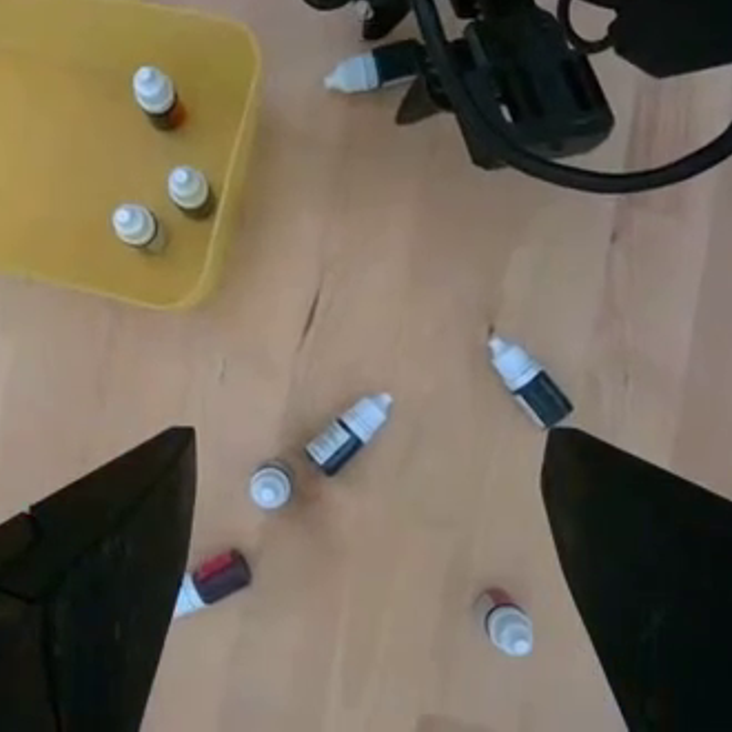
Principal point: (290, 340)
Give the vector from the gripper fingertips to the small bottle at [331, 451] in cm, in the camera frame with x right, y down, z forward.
0.9, 3.3, 22.7
